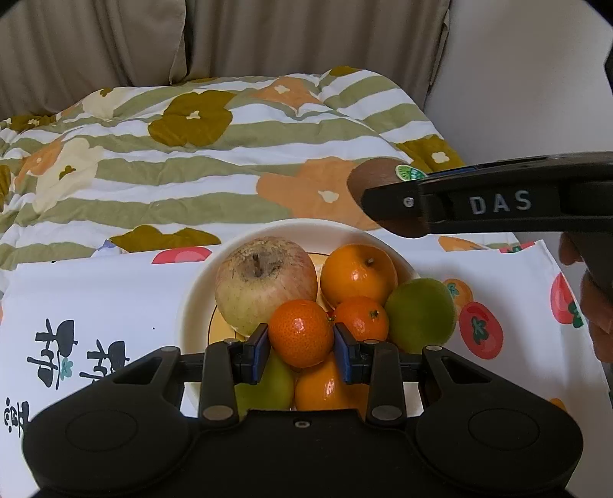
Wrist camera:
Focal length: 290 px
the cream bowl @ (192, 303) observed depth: 19.9 centimeters.
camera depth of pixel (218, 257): 21.9 centimeters.
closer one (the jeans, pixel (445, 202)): No jeans in view.
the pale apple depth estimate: 17.6 centimeters.
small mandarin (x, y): (301, 331)
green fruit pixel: (422, 314)
